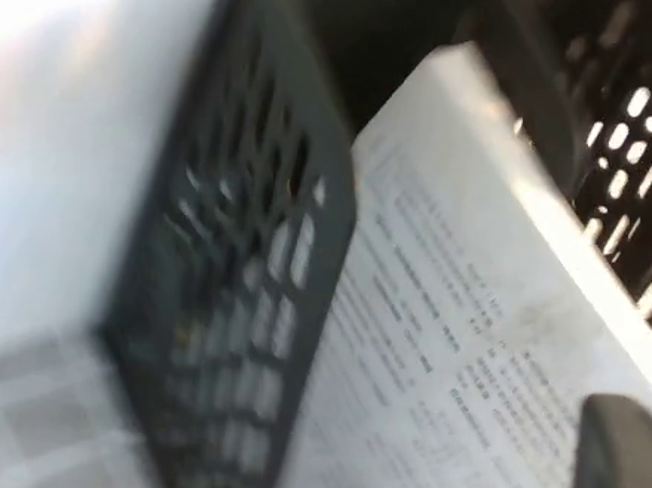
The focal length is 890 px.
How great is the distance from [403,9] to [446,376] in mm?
145

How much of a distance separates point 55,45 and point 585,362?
0.20m

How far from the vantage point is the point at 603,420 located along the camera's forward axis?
0.332 ft

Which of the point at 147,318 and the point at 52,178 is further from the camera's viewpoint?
the point at 147,318

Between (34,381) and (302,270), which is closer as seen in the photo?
(302,270)

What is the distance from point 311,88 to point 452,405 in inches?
5.44

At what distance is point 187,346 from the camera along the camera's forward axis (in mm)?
411

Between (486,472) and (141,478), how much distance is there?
0.690ft

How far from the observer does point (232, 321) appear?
1.206 ft

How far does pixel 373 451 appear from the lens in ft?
1.27

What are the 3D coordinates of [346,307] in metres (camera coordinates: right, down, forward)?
(0.009, 0.027, 0.381)

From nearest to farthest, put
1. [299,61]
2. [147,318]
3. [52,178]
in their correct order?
1. [299,61]
2. [52,178]
3. [147,318]

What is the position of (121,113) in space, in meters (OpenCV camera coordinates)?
(-0.078, -0.050, 0.342)

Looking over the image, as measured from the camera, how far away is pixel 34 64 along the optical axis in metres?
0.29

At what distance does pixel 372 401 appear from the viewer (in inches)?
15.01

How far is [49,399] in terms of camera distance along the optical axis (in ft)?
1.56

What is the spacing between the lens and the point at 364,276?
0.37 meters
